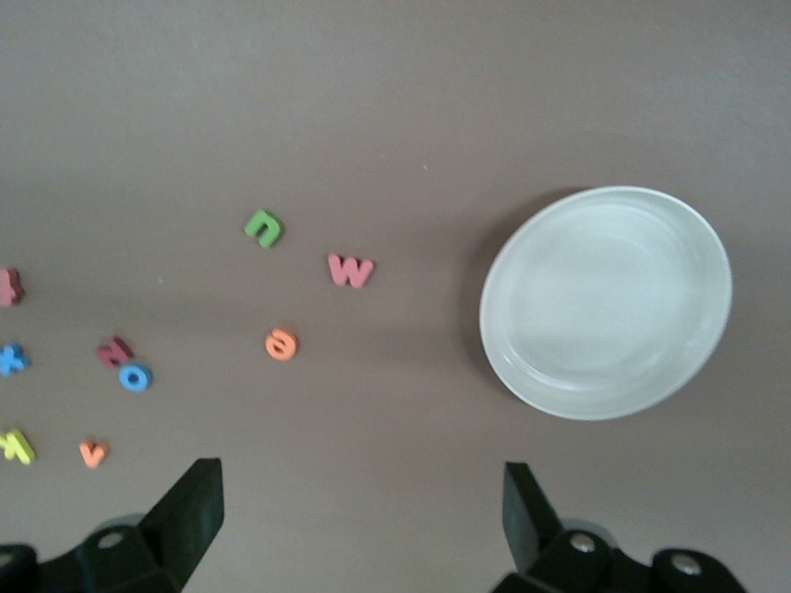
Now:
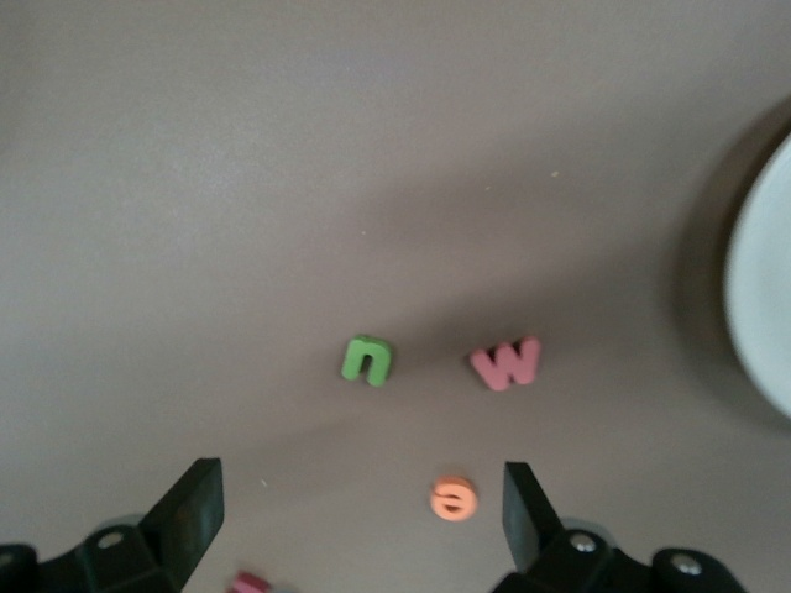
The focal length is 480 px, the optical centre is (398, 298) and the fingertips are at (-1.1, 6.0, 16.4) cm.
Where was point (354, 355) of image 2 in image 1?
[257, 220]
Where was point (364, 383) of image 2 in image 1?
[256, 241]
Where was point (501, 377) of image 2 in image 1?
[342, 276]
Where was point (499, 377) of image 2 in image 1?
[341, 276]
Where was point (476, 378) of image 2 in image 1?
[327, 270]
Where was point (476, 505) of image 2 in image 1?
[293, 353]
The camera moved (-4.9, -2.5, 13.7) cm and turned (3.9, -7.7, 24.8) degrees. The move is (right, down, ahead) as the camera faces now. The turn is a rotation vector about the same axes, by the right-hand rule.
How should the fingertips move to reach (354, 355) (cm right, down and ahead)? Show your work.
Match in image 1: (257, 220)
Lens distortion: small
With the camera's turn undone = (257, 220) rotated by (-3.9, 7.7, -24.8) degrees = (311, 304)
Parallax in y = 304 − 355 = -51 px
Pixels from centre = 304 − 298 = 6 px
Depth = (focal length × move down − pixels from centre × move ahead) / parallax = (480 × (-2.5) − 6 × 13.7) / (-51) = (-1200 − 82.2) / (-51) = -1282.2 / (-51) = 25.1 cm
Right of the camera = (x − centre x) × depth / focal length = (354 − 398) × 25.1 / 480 = -2.3 cm
Down from the camera = (y − centre y) × depth / focal length = (355 − 298) × 25.1 / 480 = 3.0 cm
From the fingertips = (right, down, depth) − fingertips = (-2.3, 3.0, 25.1) − (-1.1, 6.0, 16.4) = (-1.2, -3.0, 8.7) cm
Would the fingertips close on that exact spot? no
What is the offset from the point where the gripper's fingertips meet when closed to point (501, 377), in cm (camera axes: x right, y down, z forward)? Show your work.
Match in image 1: (342, 276)
Lens distortion: small
With the camera's turn undone = (342, 276) rotated by (-3.9, 7.7, -24.8) degrees = (408, 319)
Parallax in x = 408 − 501 = -93 px
Pixels from centre = 408 − 398 = 10 px
Depth = (focal length × move right − pixels from centre × move ahead) / parallax = (480 × (-4.9) − 10 × 13.7) / (-93) = (-2352 − 137) / (-93) = -2489 / (-93) = 26.8 cm
Right of the camera = (x − centre x) × depth / focal length = (501 − 398) × 26.8 / 480 = 5.8 cm
Down from the camera = (y − centre y) × depth / focal length = (377 − 298) × 26.8 / 480 = 4.4 cm
From the fingertips = (right, down, depth) − fingertips = (5.8, 4.4, 26.8) − (-1.1, 6.0, 16.4) = (6.9, -1.6, 10.4) cm
Would the fingertips close on that exact spot? no
